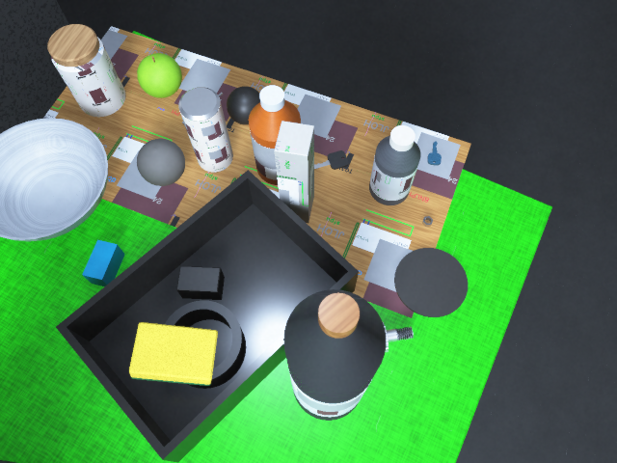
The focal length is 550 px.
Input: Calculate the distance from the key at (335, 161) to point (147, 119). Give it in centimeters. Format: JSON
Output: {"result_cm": 29.8}
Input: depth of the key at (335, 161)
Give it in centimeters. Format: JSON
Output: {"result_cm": 81.2}
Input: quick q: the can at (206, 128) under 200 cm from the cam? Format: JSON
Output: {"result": true}
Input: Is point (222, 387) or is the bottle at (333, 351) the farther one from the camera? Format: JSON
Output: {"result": "point (222, 387)"}
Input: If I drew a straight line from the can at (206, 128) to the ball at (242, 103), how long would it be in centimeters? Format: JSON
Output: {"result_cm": 10.9}
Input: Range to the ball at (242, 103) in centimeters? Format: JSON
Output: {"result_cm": 79.6}
